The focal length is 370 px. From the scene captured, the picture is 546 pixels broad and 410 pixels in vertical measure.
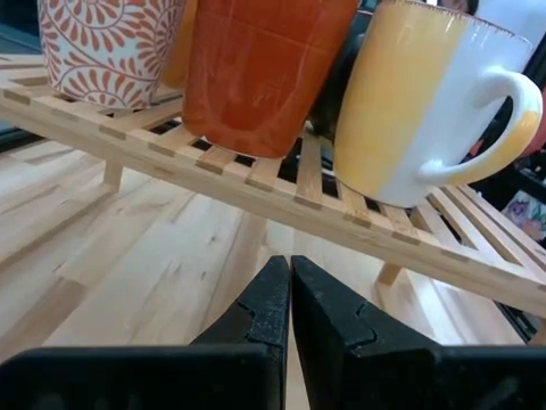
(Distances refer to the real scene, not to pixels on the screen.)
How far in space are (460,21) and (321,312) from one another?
174 mm

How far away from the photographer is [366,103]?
219 millimetres

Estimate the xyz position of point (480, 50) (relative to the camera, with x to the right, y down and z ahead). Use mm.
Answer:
(101, -75, 185)

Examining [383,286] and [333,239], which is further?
[383,286]

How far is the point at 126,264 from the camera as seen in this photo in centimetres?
37.1

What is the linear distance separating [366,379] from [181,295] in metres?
0.329

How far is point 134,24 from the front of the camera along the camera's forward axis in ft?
0.673

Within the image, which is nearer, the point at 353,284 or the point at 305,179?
the point at 305,179

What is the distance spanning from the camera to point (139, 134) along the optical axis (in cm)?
20.1

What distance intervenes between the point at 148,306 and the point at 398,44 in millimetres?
285

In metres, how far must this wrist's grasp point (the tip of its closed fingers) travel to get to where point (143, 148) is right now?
0.128

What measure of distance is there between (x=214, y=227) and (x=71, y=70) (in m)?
0.312

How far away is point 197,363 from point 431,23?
0.665ft

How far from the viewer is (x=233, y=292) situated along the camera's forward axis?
0.390 m

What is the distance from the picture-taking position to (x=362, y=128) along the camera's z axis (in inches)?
8.83

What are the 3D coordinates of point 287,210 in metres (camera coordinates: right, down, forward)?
(0.007, 0.003, 0.202)

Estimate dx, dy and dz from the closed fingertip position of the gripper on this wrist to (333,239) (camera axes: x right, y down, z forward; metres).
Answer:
(0.029, -0.001, 0.096)

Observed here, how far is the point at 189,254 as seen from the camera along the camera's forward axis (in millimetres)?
423

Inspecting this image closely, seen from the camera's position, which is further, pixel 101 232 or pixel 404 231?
pixel 101 232

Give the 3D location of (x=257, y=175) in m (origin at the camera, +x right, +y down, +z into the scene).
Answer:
(-0.009, -0.016, 0.207)

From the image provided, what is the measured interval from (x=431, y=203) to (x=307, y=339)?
0.244 metres

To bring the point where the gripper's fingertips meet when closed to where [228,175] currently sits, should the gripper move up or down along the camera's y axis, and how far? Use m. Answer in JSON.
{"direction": "up", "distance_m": 0.036}

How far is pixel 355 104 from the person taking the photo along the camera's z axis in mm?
227

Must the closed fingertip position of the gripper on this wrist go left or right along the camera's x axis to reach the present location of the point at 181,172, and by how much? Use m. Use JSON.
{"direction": "left", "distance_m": 0.055}

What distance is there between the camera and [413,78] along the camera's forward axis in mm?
199
